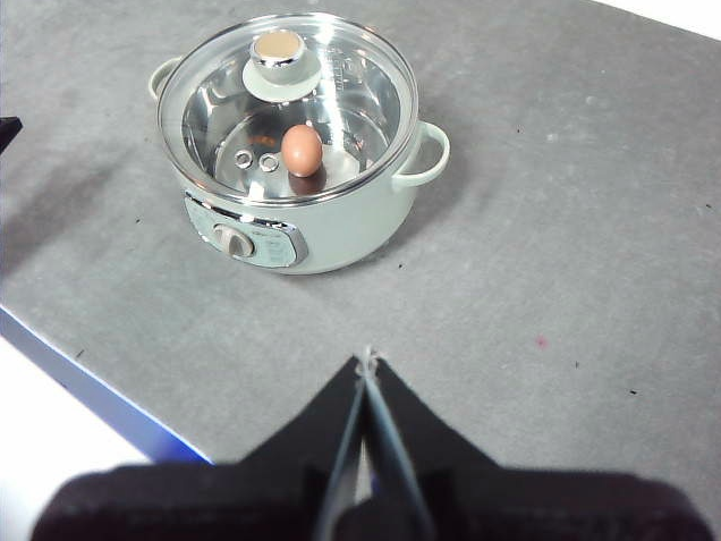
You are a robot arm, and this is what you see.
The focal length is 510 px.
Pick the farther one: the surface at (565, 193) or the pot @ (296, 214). surface at (565, 193)
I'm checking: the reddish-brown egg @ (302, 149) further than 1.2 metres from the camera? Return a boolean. false
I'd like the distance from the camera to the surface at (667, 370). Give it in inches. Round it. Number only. 18
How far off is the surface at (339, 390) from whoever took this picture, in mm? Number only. 105
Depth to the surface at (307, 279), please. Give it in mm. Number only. 533
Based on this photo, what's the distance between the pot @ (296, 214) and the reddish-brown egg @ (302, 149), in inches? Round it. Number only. 4
